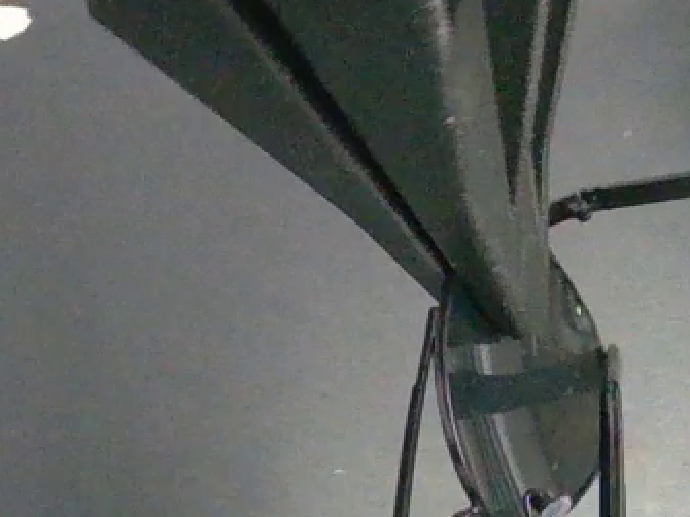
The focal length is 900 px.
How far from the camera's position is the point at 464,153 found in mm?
110

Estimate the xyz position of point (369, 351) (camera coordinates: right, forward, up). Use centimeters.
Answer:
(0.8, 30.8, -3.2)

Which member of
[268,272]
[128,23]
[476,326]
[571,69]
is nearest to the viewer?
[128,23]

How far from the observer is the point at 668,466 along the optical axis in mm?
293

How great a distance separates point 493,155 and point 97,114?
0.27 m

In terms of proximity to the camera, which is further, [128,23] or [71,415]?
[71,415]

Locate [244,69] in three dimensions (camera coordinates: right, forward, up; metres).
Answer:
(-0.012, 0.105, 0.022)

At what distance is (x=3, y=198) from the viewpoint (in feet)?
1.08

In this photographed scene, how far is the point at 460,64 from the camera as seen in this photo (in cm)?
10.0

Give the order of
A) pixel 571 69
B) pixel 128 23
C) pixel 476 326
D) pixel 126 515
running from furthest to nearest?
1. pixel 571 69
2. pixel 126 515
3. pixel 476 326
4. pixel 128 23

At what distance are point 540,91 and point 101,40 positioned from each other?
0.28 metres

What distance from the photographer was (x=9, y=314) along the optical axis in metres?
0.31

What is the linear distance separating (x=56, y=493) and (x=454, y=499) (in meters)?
0.12

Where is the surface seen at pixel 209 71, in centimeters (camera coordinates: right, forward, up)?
(-1.6, 10.7, 2.2)

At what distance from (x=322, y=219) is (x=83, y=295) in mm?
90

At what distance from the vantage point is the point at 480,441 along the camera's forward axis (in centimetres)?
14.1

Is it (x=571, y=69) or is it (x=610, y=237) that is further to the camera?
(x=571, y=69)

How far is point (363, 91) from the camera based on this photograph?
3.95 inches

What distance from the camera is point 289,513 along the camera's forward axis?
0.907 ft

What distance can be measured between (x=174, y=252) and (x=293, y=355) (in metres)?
0.06

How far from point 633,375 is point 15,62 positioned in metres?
0.27

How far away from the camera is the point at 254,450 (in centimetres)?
28.6

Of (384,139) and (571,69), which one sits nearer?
(384,139)
